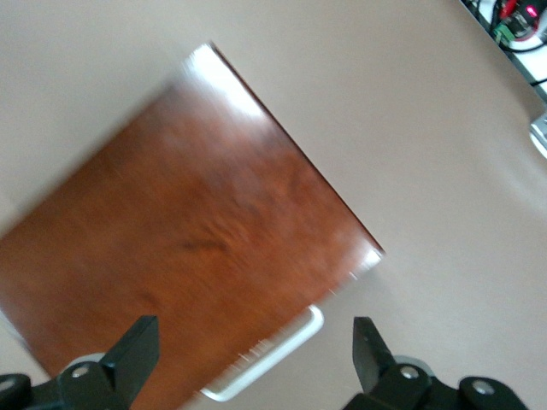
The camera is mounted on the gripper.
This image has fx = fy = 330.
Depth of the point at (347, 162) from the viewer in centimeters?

51.6 centimetres or so.

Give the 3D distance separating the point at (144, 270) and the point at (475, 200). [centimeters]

approx 47.8 centimetres

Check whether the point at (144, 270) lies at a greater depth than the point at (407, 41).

no

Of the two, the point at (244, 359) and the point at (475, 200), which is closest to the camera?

The point at (244, 359) is closer.

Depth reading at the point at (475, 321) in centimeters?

Around 51.2 centimetres.

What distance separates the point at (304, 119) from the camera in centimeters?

Roughly 51.8 centimetres from the viewpoint.

